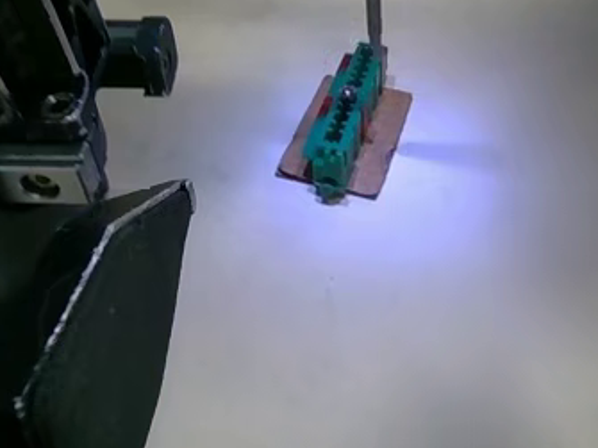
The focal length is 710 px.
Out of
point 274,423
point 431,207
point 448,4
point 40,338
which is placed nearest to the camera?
point 40,338

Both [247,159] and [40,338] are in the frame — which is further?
[247,159]

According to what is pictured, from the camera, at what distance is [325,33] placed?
22.0 cm

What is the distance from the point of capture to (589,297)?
6.13 inches

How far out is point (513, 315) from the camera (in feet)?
0.507

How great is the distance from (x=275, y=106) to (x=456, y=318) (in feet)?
0.270

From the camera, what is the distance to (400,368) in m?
0.149

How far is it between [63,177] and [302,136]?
93 mm

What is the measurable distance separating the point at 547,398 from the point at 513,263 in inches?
1.32

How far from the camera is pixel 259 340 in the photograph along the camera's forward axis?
0.508 feet

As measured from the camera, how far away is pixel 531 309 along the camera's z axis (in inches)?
6.10

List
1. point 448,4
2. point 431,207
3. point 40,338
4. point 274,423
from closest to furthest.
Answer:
point 40,338 → point 274,423 → point 431,207 → point 448,4

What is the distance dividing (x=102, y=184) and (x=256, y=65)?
9.9cm

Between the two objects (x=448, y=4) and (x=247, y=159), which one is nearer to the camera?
(x=247, y=159)

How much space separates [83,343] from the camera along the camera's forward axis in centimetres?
7.0

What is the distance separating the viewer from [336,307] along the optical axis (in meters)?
0.159

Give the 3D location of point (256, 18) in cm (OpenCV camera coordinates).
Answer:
(-1.4, -6.7, 22.6)

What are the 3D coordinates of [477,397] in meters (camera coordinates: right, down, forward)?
(0.037, 0.035, 0.144)

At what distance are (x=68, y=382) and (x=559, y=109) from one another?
0.165 m

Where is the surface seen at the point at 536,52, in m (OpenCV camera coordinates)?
(0.074, -0.054, 0.210)

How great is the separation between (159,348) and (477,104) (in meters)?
0.134

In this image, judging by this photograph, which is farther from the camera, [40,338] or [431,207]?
[431,207]

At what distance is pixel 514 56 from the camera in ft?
0.686
